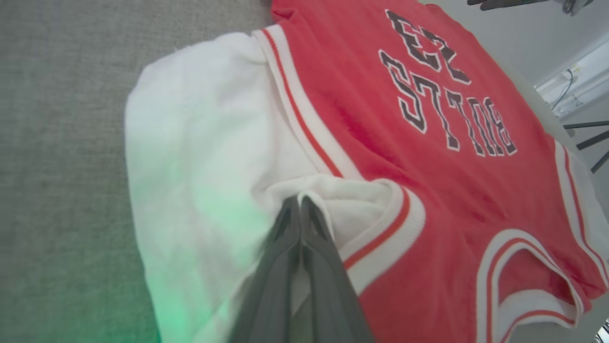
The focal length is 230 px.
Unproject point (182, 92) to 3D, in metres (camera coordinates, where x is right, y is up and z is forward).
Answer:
(-0.046, 0.027, 0.089)

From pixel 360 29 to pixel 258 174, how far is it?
0.462 ft

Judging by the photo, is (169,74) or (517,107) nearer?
(169,74)

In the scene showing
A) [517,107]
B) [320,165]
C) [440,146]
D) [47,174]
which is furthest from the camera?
[517,107]

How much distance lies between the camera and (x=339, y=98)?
123 mm

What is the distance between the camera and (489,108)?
222mm

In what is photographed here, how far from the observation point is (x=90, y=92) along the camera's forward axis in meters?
0.083

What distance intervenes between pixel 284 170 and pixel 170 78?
57 mm

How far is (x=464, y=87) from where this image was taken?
8.44 inches

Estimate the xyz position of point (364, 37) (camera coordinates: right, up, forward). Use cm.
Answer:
(4.4, 9.1, 16.6)

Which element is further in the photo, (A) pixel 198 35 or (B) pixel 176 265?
(A) pixel 198 35

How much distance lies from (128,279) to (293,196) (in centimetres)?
6.0

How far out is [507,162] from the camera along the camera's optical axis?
192 millimetres

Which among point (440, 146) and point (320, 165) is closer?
point (320, 165)

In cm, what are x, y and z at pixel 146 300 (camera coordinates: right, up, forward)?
(-4.8, -4.2, 7.0)

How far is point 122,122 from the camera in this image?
8.3 cm

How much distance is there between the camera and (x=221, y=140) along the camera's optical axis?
92 mm

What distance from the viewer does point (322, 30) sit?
14.2 cm

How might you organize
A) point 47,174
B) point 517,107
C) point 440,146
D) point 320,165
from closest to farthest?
point 47,174 < point 320,165 < point 440,146 < point 517,107

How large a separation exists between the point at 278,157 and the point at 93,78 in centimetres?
7.6

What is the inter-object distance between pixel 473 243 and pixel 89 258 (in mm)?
178

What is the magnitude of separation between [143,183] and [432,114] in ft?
0.570

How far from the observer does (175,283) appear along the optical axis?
7.1cm
